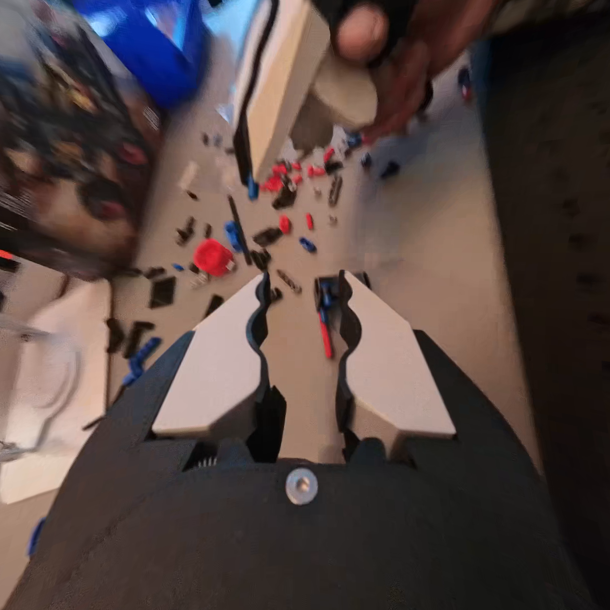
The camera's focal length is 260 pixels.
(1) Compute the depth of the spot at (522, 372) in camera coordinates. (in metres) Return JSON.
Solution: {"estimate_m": 0.146}
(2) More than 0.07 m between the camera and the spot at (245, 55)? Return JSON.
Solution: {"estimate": true}
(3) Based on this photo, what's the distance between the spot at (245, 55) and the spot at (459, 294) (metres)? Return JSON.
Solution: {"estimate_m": 0.184}
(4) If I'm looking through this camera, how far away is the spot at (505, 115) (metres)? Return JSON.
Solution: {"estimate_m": 0.176}
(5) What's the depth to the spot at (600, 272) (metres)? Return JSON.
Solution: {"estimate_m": 0.130}
